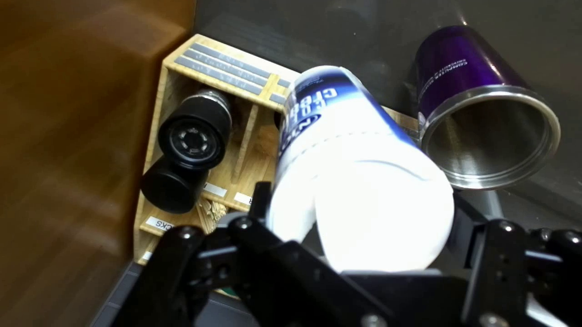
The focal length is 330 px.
Q: which one is more distant the blue label at pixel (318,97) or the surface at (469,117)
A: surface at (469,117)
Q: Identify the one closer to the camera: the surface at (227,153) or the surface at (362,62).
A: surface at (362,62)
Q: the depth at the surface at (511,201)? In centimeters, please.
A: 44.1
Q: nearer the camera? the surface at (510,149) or the surface at (118,104)
A: surface at (510,149)
Q: Please tell me the depth of the surface at (244,88) as seen from the camera. In centimeters, please.
A: 33.0
Q: Calculate the distance from the blue label at pixel (318,97) to the surface at (511,201). In centimeters, please.
A: 37.6
